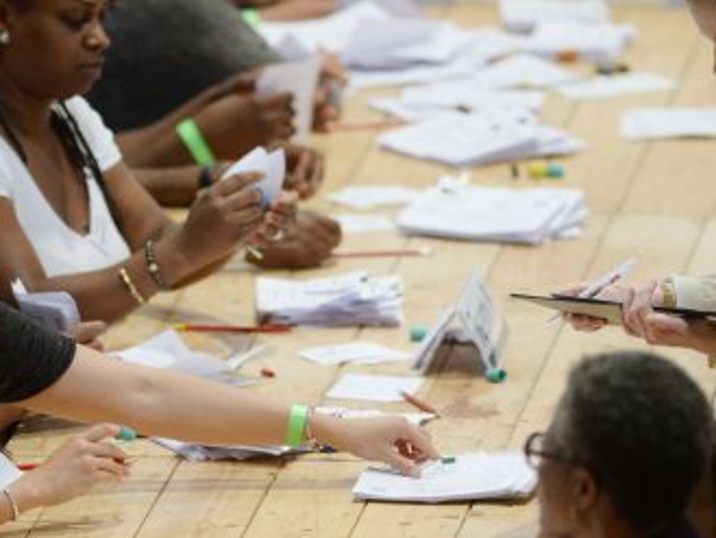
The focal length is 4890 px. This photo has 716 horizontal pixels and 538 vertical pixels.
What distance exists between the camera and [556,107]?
1260cm

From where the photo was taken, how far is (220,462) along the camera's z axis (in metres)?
8.22

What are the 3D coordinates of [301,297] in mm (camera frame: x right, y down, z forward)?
(-113, 57, 9796)

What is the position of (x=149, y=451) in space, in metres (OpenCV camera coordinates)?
(-0.36, 0.31, 8.35)

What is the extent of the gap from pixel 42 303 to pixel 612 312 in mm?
1748

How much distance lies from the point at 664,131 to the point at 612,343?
273 centimetres

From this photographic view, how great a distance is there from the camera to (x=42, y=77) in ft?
30.2

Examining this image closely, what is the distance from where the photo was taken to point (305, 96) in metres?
11.7

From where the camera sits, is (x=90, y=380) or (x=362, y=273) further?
(x=362, y=273)

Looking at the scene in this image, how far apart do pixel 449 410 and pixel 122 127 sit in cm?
321

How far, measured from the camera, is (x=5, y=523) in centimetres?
770

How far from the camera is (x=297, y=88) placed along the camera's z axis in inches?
458

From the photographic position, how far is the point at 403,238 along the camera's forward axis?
10659mm

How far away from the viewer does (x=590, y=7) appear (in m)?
14.2

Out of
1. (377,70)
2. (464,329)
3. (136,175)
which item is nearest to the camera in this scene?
(464,329)

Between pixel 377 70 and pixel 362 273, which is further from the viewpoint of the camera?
pixel 377 70

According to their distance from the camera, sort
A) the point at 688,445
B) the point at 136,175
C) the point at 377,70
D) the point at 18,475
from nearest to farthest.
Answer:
1. the point at 688,445
2. the point at 18,475
3. the point at 136,175
4. the point at 377,70

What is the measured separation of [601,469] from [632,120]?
696 centimetres

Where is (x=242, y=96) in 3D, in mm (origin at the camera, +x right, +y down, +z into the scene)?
(-265, -396, 11266)

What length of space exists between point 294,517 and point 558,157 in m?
4.17

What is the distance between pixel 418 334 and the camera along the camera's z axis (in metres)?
9.40

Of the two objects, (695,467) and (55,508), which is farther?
(55,508)

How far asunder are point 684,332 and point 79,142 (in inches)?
116
